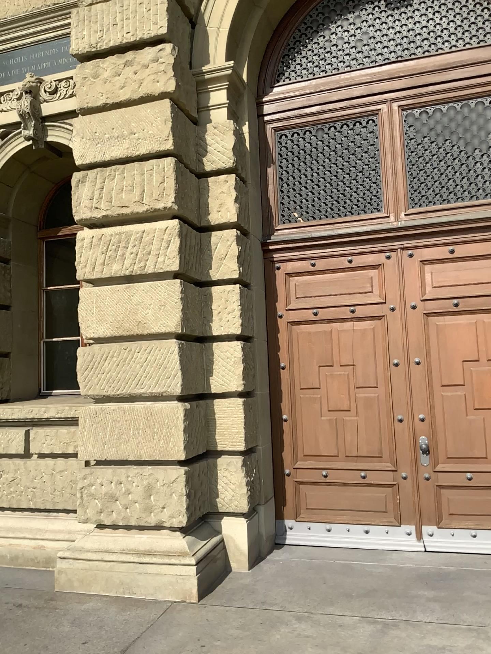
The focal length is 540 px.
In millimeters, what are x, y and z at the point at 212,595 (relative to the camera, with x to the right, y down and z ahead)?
(-250, 2145, 4242)

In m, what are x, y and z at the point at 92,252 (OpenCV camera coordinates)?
(-1.28, -0.56, 4.58)

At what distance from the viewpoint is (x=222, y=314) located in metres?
4.79

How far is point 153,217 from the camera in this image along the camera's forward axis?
4.59 meters

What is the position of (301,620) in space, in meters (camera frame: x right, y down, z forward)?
(0.38, 2.00, 3.62)

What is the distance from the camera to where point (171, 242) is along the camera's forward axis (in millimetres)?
4637

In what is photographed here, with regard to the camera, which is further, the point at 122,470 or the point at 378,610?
the point at 122,470

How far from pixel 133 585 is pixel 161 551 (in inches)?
13.2

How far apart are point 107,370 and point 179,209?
1515 millimetres

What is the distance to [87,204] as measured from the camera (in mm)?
4609

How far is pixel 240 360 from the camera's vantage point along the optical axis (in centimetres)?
486

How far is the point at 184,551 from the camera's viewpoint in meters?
4.11

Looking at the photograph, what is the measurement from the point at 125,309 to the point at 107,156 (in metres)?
1.34

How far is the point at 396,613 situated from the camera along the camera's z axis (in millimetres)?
3729

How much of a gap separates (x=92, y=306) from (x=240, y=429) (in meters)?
1.67

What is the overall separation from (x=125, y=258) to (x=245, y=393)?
1.60 meters

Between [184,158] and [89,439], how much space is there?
8.35ft

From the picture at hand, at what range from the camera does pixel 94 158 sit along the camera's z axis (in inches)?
184

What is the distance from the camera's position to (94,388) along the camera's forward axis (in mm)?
4473
